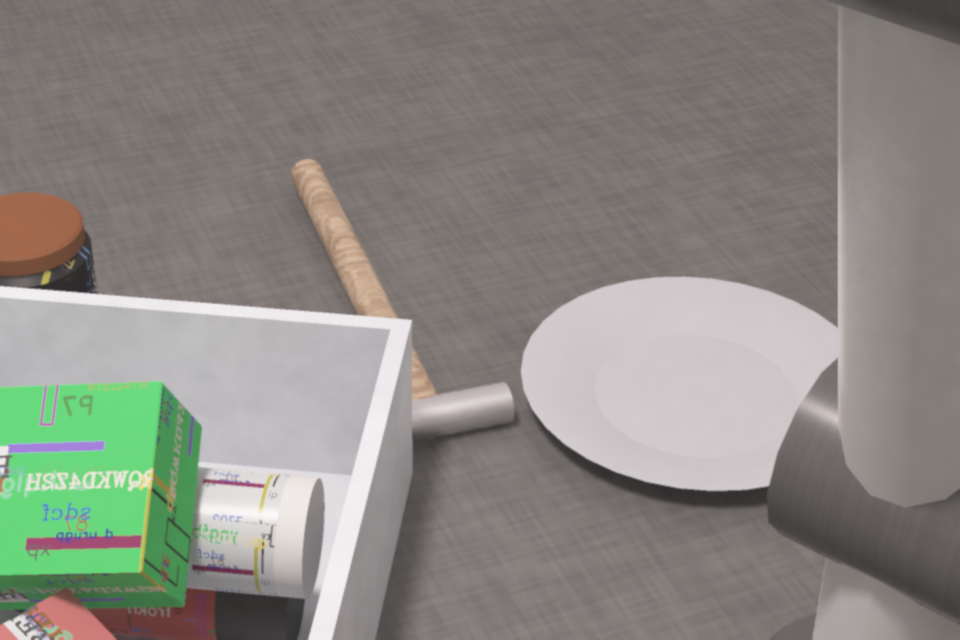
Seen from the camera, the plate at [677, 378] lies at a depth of 4 feet.
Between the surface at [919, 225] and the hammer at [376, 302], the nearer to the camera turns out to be the surface at [919, 225].
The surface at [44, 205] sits 4 feet from the camera.
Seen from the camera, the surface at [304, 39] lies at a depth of 6 feet.
